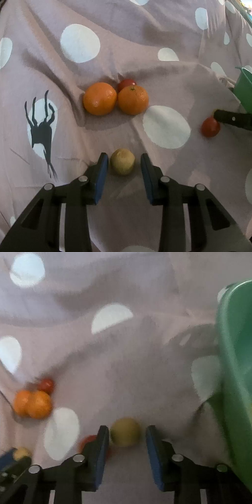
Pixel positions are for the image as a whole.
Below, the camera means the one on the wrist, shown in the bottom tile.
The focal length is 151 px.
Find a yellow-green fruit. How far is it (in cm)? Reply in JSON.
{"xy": [126, 432], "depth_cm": 11.2}
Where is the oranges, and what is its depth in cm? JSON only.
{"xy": [33, 403], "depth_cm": 18.3}
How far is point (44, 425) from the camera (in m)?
0.192
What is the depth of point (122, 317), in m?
0.211
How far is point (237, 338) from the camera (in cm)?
9.9
